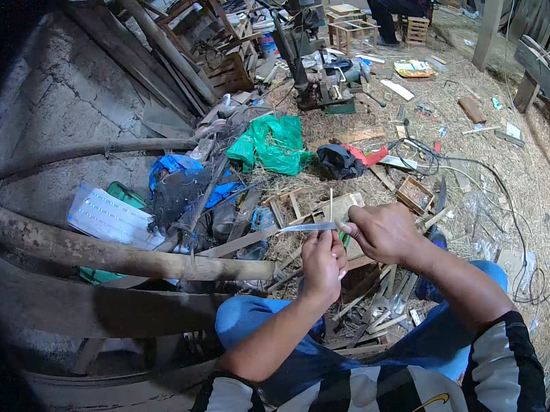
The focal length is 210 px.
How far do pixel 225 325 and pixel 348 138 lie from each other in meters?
0.931

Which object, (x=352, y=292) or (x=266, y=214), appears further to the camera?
(x=266, y=214)

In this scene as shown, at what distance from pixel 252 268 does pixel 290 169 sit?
1.454 ft

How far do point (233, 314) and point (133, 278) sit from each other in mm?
510

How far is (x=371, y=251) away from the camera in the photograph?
0.919 feet

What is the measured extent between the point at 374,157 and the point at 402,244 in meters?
0.674

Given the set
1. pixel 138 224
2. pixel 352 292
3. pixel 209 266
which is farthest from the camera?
pixel 138 224

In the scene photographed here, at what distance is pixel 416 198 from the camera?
2.525ft

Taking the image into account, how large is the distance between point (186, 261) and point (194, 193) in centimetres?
34.3

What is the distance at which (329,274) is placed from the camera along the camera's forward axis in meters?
0.281

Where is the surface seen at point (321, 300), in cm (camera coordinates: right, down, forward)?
(6.5, 13.8, 28.2)

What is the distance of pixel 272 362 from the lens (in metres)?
0.283

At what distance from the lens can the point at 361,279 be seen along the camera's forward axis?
724 millimetres

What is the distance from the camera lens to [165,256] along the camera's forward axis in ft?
1.859

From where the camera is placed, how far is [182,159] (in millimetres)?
1037

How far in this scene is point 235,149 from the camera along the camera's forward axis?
884mm

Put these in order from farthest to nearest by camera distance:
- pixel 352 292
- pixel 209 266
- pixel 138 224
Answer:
pixel 138 224 > pixel 352 292 > pixel 209 266

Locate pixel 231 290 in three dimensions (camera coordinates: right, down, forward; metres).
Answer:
(-0.213, 0.391, 0.926)

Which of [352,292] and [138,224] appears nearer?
[352,292]

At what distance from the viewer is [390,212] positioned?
0.932 feet

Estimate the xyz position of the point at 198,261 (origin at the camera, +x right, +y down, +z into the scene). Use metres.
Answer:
(-0.250, 0.175, 0.636)

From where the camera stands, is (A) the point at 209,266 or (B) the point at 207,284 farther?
(B) the point at 207,284

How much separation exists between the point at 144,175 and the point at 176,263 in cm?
79.9
